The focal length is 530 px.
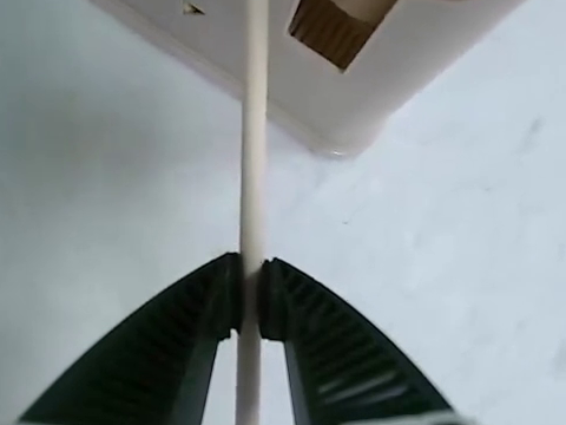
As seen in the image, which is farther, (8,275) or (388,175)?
(388,175)

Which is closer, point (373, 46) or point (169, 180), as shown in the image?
point (373, 46)

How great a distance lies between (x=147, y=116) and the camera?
21.9 cm

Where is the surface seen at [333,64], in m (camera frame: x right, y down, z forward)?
(0.016, -0.048, 0.171)

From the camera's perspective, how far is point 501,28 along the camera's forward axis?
0.27 metres

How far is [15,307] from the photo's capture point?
0.634 ft

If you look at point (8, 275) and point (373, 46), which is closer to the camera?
point (373, 46)

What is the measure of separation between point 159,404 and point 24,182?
0.15 m

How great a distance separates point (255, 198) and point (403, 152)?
12.7 cm

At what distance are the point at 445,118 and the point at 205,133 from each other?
0.11 meters

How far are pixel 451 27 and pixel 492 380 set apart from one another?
15.9 cm

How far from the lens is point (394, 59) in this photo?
0.15 meters

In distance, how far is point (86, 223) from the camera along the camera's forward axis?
205 millimetres

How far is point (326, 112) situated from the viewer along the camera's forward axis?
0.666 ft

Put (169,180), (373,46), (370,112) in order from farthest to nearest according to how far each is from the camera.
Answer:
(169,180)
(370,112)
(373,46)

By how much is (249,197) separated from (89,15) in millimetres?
139

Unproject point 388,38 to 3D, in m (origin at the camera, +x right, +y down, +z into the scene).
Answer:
(0.029, -0.048, 0.145)

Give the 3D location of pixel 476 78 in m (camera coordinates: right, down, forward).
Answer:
(0.095, -0.066, 0.260)

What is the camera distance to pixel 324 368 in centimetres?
9.5

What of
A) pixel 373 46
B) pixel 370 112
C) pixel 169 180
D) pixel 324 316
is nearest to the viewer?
pixel 324 316

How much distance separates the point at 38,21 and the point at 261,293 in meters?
0.16

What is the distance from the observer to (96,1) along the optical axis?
223 millimetres

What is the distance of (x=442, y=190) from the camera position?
0.24 meters
